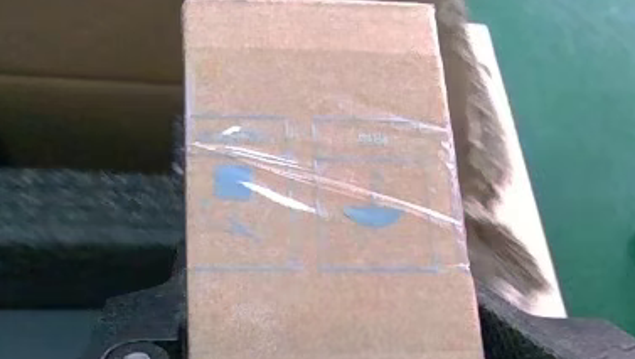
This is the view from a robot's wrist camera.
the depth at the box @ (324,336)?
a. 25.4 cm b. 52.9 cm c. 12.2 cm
c.
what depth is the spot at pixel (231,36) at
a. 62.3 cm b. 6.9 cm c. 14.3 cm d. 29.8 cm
c.
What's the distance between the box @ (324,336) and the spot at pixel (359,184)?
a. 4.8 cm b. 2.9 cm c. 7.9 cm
b.
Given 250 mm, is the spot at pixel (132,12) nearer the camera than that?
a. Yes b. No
b.
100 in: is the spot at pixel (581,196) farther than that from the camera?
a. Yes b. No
b.
